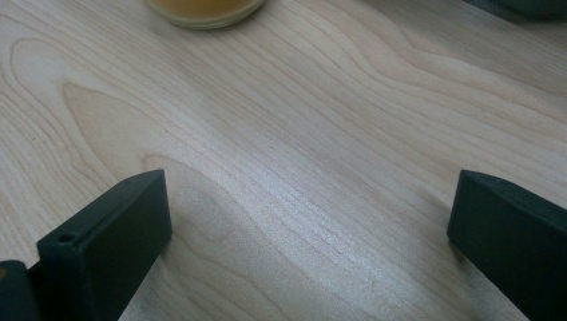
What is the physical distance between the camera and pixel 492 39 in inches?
5.72

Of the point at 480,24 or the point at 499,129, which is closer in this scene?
the point at 499,129

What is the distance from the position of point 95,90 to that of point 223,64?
0.060 metres

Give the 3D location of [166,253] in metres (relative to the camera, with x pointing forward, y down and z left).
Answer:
(0.098, 0.031, 0.039)

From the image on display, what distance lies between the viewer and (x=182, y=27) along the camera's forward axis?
153mm

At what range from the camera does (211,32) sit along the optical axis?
0.495 ft

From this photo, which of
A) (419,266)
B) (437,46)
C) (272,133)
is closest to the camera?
(419,266)

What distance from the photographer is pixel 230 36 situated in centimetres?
14.9

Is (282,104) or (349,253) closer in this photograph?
(349,253)

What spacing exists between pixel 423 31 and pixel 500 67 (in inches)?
1.59

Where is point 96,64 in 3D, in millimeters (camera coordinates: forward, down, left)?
(140, -47, 90)

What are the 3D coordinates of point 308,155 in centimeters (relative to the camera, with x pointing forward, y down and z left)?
(11.5, -0.2, -1.0)

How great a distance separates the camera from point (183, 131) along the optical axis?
4.77 inches

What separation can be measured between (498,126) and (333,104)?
69 millimetres

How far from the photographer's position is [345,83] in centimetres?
13.3

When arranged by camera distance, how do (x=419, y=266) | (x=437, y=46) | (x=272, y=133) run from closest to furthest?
(x=419, y=266) → (x=272, y=133) → (x=437, y=46)

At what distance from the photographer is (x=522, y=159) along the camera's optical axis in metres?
0.114

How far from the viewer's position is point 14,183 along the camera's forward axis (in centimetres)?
11.0

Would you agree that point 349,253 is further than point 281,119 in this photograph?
No

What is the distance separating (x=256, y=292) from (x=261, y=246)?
0.047ft

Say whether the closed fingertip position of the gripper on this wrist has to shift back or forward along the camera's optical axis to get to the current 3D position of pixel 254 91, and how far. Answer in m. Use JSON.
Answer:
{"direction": "forward", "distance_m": 0.019}

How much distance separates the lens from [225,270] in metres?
0.095

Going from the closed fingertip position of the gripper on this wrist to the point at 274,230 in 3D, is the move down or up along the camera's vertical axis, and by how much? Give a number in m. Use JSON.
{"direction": "down", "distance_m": 0.018}

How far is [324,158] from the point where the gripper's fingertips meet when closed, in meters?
0.011

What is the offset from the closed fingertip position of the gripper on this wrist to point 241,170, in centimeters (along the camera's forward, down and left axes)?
(0.0, -0.3, 2.5)

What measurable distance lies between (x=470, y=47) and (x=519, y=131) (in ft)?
0.166

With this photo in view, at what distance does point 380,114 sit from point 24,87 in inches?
6.38
